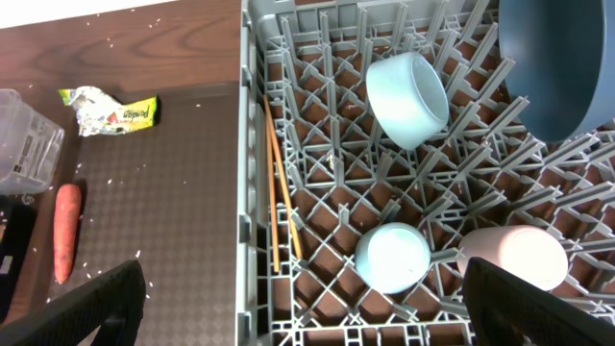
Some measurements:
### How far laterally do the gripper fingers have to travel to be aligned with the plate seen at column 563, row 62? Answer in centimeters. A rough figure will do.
right: 28 centimeters

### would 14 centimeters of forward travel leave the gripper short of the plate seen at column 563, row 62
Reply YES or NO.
YES

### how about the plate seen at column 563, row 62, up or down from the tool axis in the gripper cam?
up

